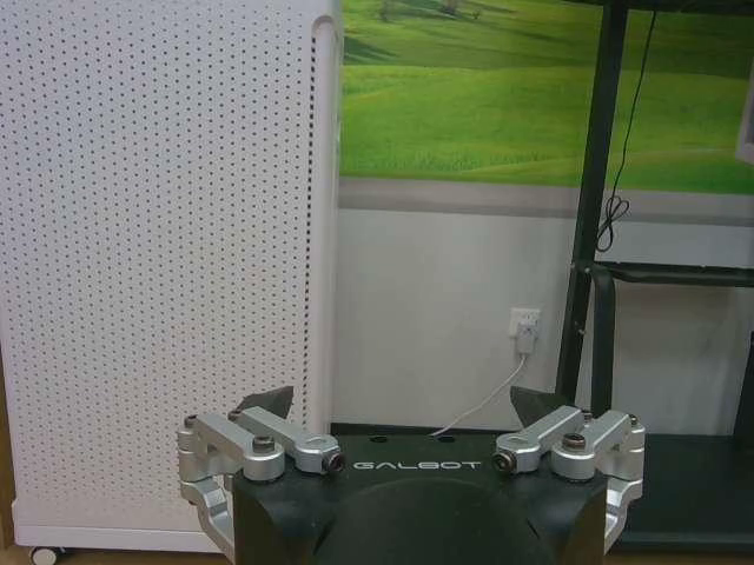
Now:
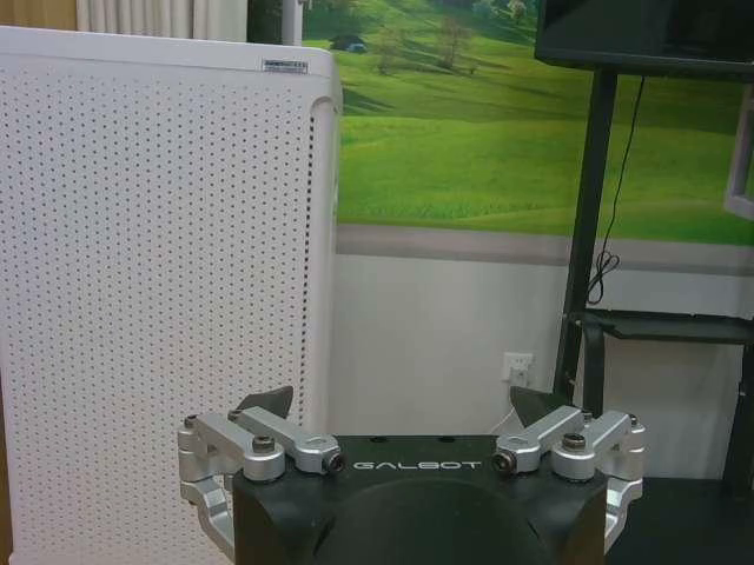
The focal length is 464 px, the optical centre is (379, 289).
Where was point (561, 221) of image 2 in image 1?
[568, 172]
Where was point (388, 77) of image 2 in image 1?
[389, 23]
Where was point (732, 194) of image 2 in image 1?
[744, 142]
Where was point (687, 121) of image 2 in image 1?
[698, 65]
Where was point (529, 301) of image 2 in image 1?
[536, 255]
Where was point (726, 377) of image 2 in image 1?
[737, 331]
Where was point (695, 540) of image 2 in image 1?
[707, 490]
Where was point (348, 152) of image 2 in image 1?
[349, 102]
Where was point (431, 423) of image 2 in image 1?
[437, 381]
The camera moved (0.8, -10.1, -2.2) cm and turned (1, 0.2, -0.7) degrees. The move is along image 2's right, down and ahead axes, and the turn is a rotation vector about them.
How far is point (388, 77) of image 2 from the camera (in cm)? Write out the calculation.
In image 1: (389, 23)
Lens distortion: small
Corrected for the turn = (389, 23) rotated by (-1, -0.2, 0.7) degrees = (390, 34)
Parallax in y = 34 - 77 = -43 px
Pixels from centre = 34 - 289 = -255 px
Depth = (focal length · move down - pixels from centre · move ahead) / parallax = (464 · (-10.1) - (-255) · (-2.2)) / (-43) = (-4686.4 - 561) / (-43) = -5247.4 / (-43) = 122.0 cm
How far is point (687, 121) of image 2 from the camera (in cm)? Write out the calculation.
In image 1: (698, 65)
Lens distortion: small
Corrected for the turn = (698, 65) rotated by (-1, -0.2, 0.7) degrees = (696, 79)
Parallax in y = 79 - 121 = -42 px
Pixels from centre = 79 - 289 = -210 px
Depth = (focal length · move down - pixels from centre · move ahead) / parallax = (464 · (-10.1) - (-210) · (-2.2)) / (-42) = (-4686.4 - 462) / (-42) = -5148.4 / (-42) = 122.6 cm
